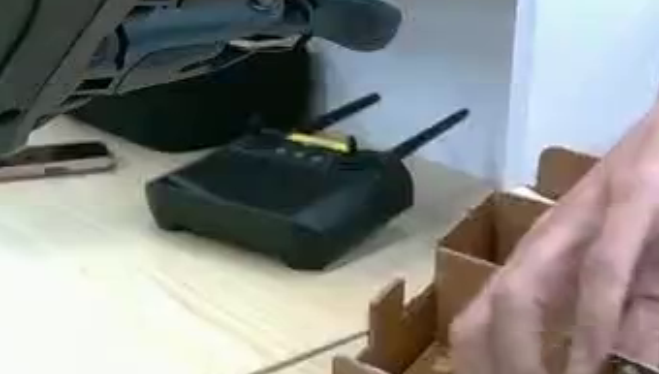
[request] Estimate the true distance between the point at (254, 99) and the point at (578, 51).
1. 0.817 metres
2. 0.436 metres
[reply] 2. 0.436 metres
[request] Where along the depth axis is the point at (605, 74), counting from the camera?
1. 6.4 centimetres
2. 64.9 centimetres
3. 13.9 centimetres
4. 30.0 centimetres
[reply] 2. 64.9 centimetres
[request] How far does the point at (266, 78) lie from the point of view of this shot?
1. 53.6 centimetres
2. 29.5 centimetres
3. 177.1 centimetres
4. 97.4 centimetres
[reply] 4. 97.4 centimetres
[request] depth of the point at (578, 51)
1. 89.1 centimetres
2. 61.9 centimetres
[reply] 2. 61.9 centimetres
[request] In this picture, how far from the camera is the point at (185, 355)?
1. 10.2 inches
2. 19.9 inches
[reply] 2. 19.9 inches
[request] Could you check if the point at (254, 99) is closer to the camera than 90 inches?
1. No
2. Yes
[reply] 2. Yes
